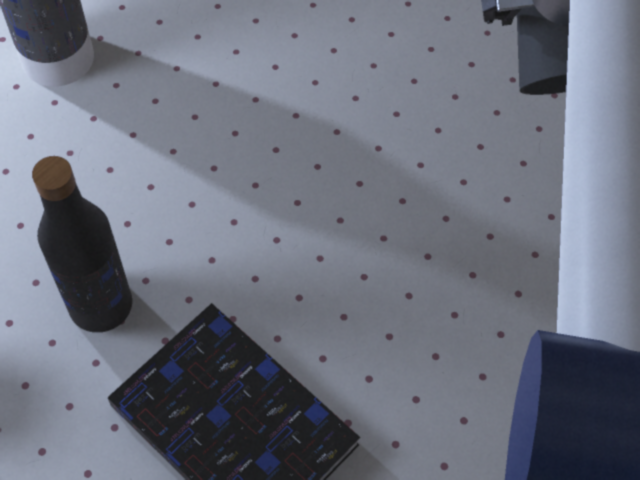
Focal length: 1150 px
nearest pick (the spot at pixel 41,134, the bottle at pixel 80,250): The bottle at pixel 80,250.
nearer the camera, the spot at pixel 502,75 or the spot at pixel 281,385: The spot at pixel 281,385.
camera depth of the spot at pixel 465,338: 1.057 m.
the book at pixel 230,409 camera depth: 1.000 m.
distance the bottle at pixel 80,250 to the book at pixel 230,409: 0.195 m.
